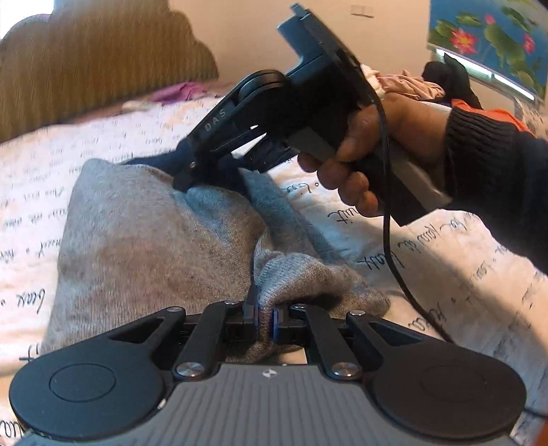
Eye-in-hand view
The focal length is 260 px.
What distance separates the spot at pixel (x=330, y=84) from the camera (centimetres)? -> 15.2 centimetres.
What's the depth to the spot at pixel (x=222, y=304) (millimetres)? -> 102 millimetres.
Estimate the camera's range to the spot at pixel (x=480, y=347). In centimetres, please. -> 13.2 centimetres.
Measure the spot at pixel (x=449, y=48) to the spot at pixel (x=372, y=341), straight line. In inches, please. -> 89.8 inches.
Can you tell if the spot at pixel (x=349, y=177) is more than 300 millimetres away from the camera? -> No.
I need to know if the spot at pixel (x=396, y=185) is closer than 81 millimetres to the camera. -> No.
